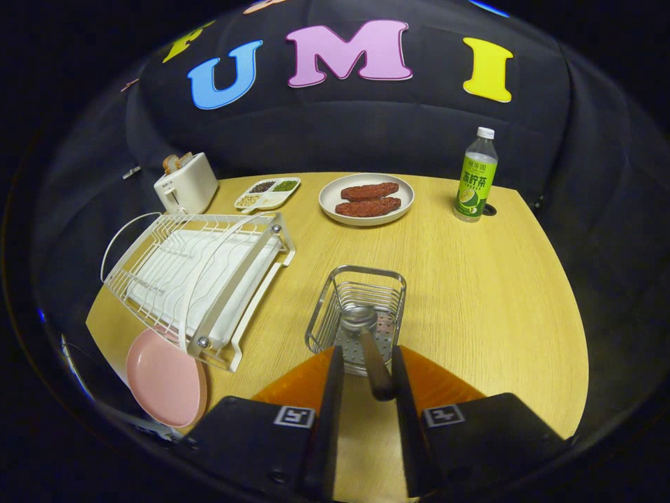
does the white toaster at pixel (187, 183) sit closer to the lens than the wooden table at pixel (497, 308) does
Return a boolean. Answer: False
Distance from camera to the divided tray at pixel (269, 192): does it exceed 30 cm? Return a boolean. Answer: True
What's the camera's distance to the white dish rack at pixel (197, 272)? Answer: Roughly 19.4 cm from the viewpoint.
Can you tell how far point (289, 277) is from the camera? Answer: Roughly 34.7 cm.
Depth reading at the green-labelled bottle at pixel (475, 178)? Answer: About 32.9 cm from the camera.
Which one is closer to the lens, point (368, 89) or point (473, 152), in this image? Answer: Point (473, 152) is nearer.
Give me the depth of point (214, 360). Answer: I'd say 26.3 cm.
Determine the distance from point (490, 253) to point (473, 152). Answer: Looks like 20.9 cm.
